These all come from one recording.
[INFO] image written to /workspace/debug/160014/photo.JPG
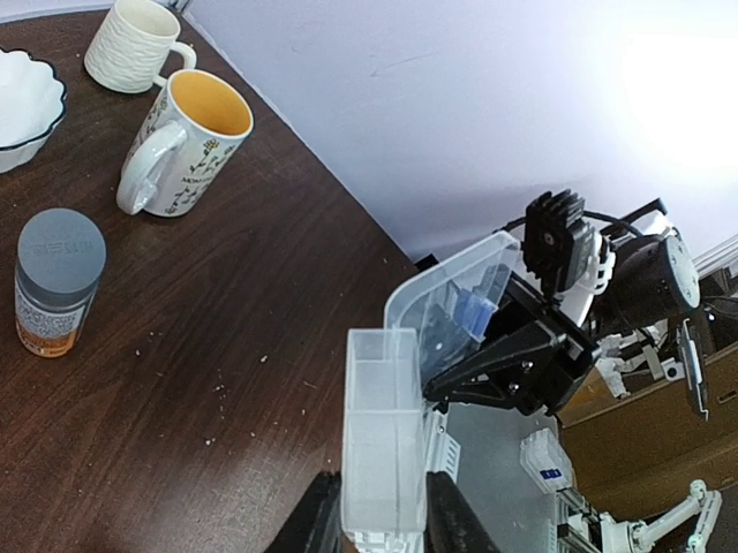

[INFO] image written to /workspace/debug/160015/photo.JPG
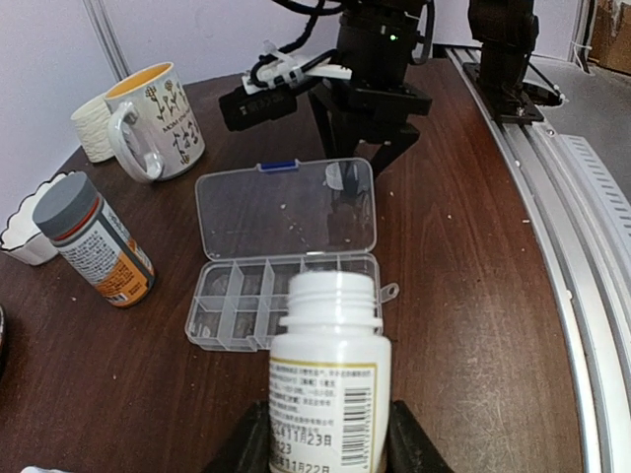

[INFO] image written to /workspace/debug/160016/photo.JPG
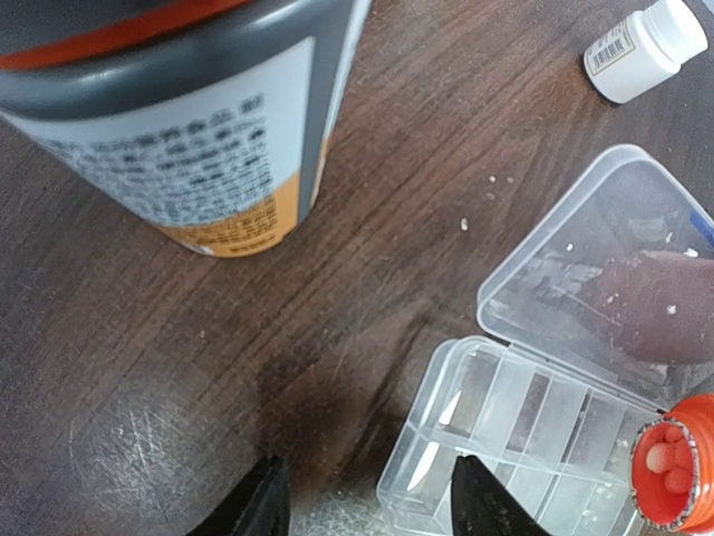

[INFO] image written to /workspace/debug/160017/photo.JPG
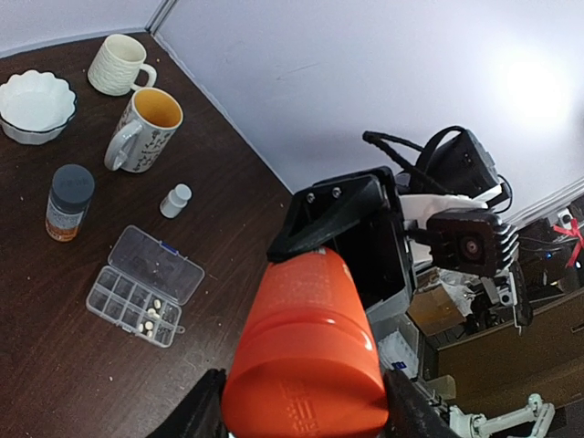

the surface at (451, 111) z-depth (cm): 61.1
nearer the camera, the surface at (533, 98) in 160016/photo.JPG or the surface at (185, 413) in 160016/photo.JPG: surface at (185, 413) in 160016/photo.JPG
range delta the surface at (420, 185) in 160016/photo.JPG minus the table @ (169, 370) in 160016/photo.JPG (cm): 2.1
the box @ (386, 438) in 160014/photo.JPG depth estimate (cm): 9.6
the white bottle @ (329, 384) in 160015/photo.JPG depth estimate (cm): 7.2
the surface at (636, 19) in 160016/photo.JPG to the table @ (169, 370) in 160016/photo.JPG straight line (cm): 22.4
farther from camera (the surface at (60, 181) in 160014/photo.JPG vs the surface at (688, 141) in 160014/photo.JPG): surface at (688, 141) in 160014/photo.JPG
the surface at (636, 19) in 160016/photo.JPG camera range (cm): 10.7
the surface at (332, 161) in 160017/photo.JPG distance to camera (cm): 76.6
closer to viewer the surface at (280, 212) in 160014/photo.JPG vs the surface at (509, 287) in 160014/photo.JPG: surface at (509, 287) in 160014/photo.JPG
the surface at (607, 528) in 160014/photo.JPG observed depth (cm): 75.9
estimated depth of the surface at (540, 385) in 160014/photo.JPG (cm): 23.9
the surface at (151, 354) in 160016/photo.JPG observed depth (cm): 9.8
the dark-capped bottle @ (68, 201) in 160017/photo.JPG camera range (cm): 26.1
